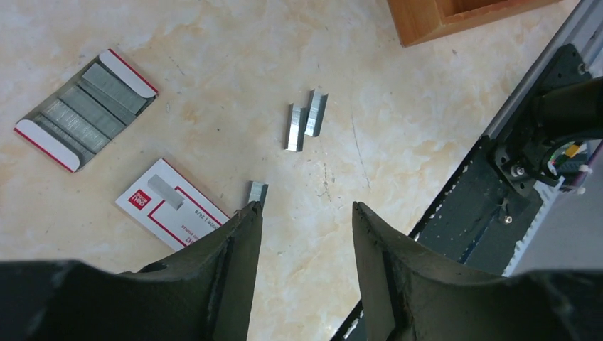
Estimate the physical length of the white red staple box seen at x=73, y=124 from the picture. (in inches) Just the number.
2.8
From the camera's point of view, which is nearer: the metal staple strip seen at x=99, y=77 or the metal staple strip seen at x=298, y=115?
metal staple strip seen at x=99, y=77
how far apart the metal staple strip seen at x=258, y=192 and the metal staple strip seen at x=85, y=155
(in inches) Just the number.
4.5
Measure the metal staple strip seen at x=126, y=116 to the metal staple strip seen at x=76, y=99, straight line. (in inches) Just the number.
1.2
